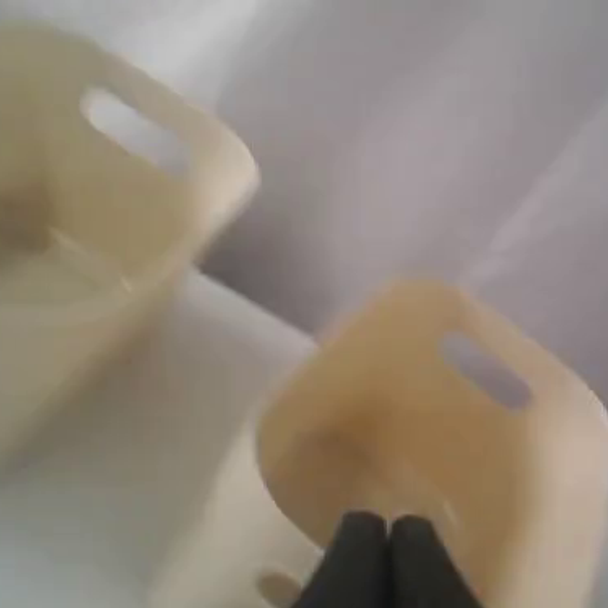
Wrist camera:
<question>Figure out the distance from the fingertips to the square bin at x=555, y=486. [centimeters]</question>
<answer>38.5 centimeters</answer>
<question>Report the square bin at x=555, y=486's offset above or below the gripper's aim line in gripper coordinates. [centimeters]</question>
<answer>17.2 centimeters down</answer>
